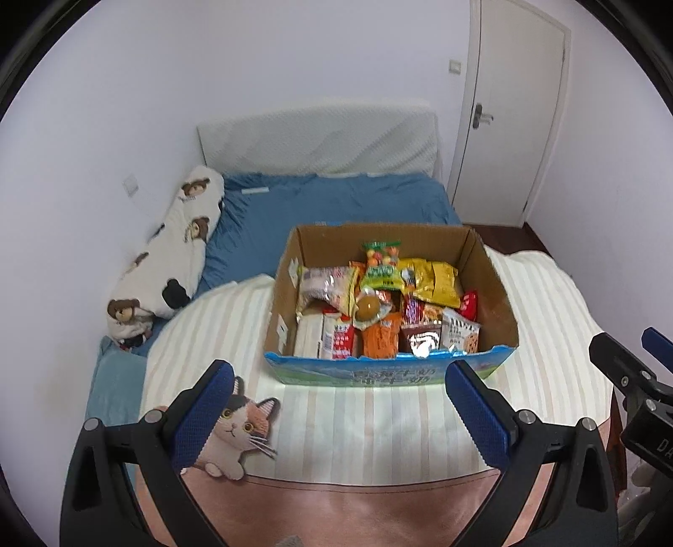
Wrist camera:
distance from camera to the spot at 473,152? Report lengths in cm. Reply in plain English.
The z-distance from the camera to the spot at 473,152 is 136.1 centimetres.
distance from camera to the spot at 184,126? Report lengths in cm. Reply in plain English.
The z-distance from the camera to the spot at 184,126 is 106.3 centimetres.
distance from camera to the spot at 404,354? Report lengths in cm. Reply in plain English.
The z-distance from the camera to the spot at 404,354 is 34.2 centimetres.
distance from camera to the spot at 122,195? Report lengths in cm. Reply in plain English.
The z-distance from the camera to the spot at 122,195 is 72.3 centimetres.
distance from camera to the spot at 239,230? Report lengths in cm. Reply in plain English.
The z-distance from the camera to the spot at 239,230 is 110.9 centimetres.
